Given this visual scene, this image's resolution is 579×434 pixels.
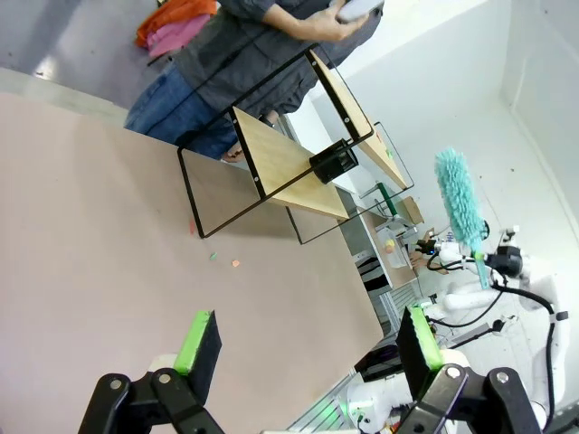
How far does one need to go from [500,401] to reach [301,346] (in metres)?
0.693

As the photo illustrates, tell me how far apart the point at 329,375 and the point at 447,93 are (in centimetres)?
247.1

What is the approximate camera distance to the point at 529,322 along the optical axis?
2.228 m

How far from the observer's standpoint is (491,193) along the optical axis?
245.4 cm

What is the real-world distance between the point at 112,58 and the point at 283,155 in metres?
1.589

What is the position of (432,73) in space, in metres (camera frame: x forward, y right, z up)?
(2.047, 0.997, 1.170)

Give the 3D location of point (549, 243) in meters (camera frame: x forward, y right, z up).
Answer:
(2.118, 2.075, -0.079)

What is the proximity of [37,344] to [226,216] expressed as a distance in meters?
0.521

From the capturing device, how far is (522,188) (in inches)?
90.56

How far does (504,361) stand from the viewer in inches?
90.17

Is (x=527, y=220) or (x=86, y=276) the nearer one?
(x=86, y=276)

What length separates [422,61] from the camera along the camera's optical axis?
1909mm

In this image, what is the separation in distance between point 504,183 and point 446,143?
0.662 meters

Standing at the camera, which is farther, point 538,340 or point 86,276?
point 538,340

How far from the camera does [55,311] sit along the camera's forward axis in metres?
0.314

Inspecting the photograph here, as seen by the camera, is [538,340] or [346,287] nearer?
[346,287]

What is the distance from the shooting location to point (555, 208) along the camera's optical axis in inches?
82.96

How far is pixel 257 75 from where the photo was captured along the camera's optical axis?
2.424 feet

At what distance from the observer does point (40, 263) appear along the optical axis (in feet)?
1.057

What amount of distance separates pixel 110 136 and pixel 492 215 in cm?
276.8

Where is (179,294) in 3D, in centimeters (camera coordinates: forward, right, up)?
(51.5, -19.4, -10.0)

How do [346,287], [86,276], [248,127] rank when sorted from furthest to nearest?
[346,287]
[248,127]
[86,276]

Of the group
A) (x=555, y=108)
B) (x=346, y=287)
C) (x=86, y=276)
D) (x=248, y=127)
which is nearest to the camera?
(x=86, y=276)
